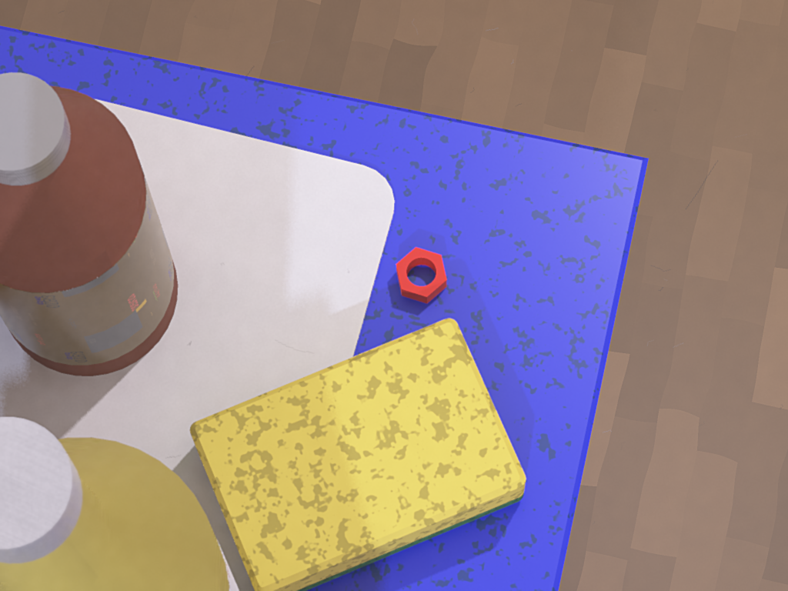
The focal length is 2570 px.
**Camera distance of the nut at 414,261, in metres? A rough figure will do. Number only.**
0.89

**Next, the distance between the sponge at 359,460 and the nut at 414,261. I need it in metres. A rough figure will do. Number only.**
0.08

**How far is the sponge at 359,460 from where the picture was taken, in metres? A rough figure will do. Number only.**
0.85

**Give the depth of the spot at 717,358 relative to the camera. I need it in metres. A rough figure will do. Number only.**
1.64

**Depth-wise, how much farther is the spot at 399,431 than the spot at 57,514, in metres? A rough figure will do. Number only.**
0.29

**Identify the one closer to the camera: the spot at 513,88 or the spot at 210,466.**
spot at 210,466

